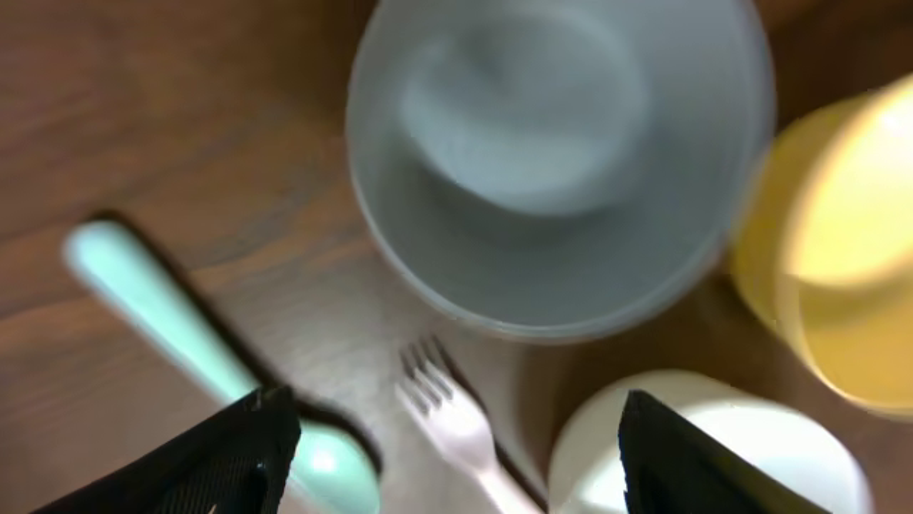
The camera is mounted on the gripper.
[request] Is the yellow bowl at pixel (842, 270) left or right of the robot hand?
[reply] Right.
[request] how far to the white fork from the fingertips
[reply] About 10.5 cm.
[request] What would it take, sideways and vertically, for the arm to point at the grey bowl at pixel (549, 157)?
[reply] 3.6 cm right, then 3.2 cm up.
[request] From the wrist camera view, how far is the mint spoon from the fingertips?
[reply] About 12.5 cm.
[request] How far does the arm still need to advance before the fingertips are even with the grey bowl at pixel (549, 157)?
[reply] About 10.2 cm.
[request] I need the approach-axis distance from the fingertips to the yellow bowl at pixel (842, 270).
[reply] About 10.6 cm.
